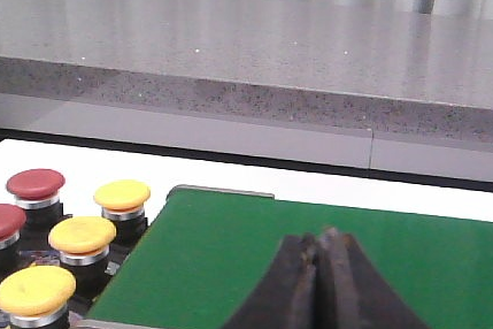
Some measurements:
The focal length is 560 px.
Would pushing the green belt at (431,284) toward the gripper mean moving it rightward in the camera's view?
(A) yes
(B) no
B
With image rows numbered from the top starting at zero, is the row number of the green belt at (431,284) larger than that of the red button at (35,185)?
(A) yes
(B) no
A
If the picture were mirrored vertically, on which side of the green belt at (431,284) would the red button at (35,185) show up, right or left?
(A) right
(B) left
B
